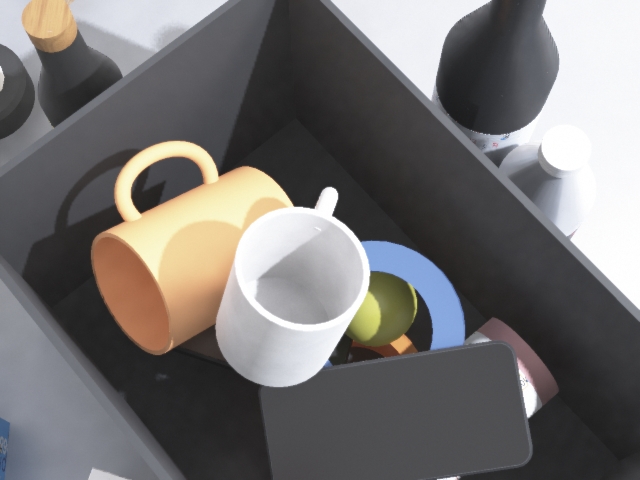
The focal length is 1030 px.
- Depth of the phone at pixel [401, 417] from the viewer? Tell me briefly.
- 631 millimeters.
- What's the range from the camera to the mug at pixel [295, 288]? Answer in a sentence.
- I'd estimate 642 millimeters.
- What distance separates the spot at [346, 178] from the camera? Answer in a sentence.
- The camera is 835 millimeters from the spot at [346, 178].
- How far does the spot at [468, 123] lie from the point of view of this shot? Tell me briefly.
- About 680 millimeters.
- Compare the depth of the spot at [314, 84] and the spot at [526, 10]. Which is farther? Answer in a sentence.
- The spot at [314, 84] is further.
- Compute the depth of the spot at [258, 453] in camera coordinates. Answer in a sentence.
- It's 763 millimeters away.
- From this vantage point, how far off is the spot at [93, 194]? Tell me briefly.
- About 702 millimeters from the camera.
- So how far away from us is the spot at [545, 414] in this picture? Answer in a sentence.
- It's about 771 millimeters away.
